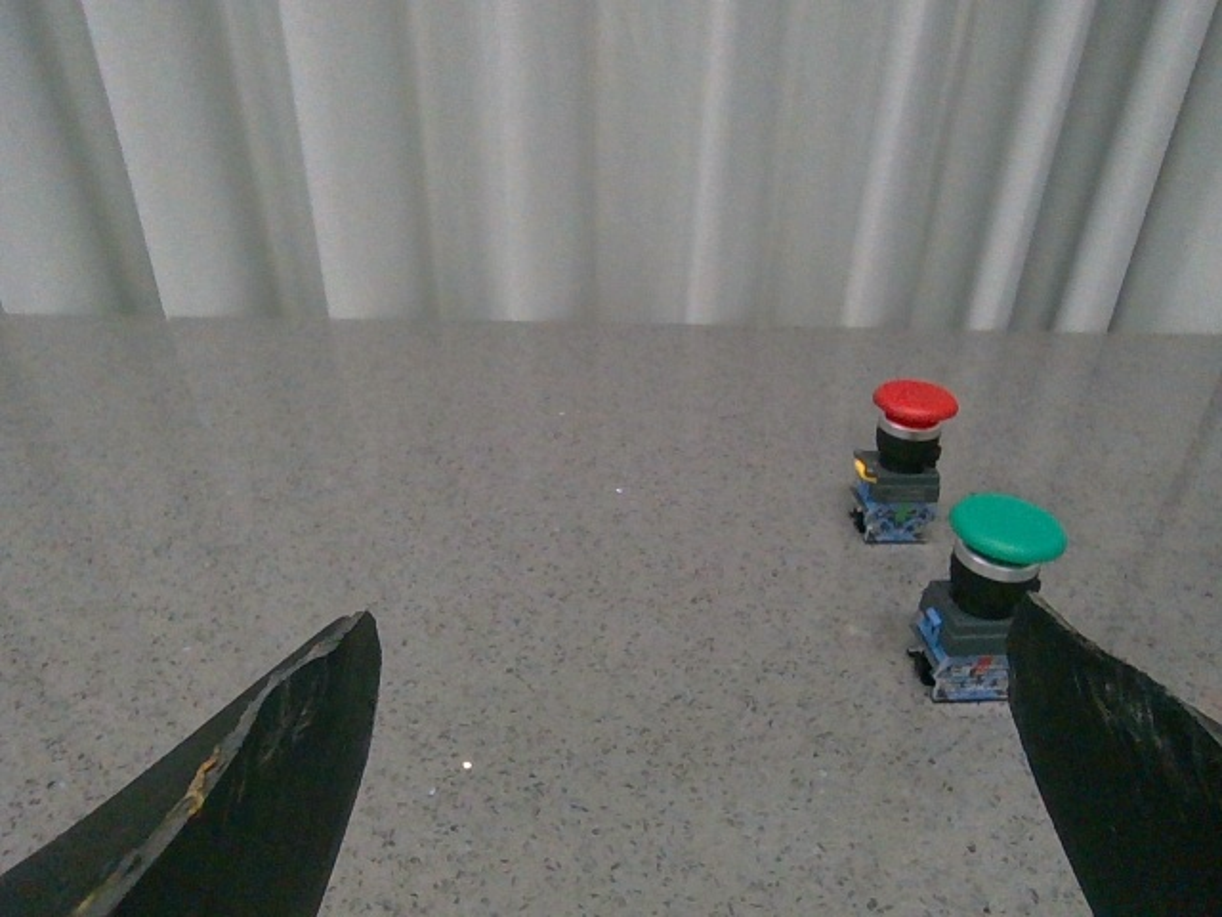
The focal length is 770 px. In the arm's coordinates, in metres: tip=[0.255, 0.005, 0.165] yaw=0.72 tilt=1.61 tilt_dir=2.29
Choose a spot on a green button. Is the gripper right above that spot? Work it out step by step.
Green button: at (1003, 526)
Where the gripper would land: below the picture
Error right in the picture ~ 0.128 m
Error up in the picture ~ 0.143 m
Picture right, in the arm's axes = (cos(yaw), sin(yaw)) = (cos(0.72), sin(0.72)) = (0.752, 0.659)
Picture up, in the arm's axes = (-sin(yaw), cos(yaw)) = (-0.659, 0.752)
Move = error right * picture right + error up * picture up = 0.128 * (0.752, 0.659) + 0.143 * (-0.659, 0.752) = (0.002, 0.192) m
Target = tip + move = (0.255, 0.005) + (0.002, 0.192) = (0.257, 0.197) m
Length of the move = sqrt(0.002**2 + 0.192**2) = 0.192 m
Lined up (within 0.02 m)? 0.192 >= 0.02, so no
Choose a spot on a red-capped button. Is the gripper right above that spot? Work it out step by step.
Red-capped button: at (913, 402)
Where the gripper would land: below the picture
Error right in the picture ~ 0.132 m
Error up in the picture ~ 0.246 m
Picture right, in the arm's axes = (cos(yaw), sin(yaw)) = (cos(0.72), sin(0.72)) = (0.752, 0.659)
Picture up, in the arm's axes = (-sin(yaw), cos(yaw)) = (-0.659, 0.752)
Move = error right * picture right + error up * picture up = 0.132 * (0.752, 0.659) + 0.246 * (-0.659, 0.752) = (-0.063, 0.272) m
Target = tip + move = (0.255, 0.005) + (-0.063, 0.272) = (0.192, 0.277) m
Length of the move = sqrt((-0.063)**2 + 0.272**2) = 0.279 m
Lined up (within 0.02 m)? 0.279 >= 0.02, so no
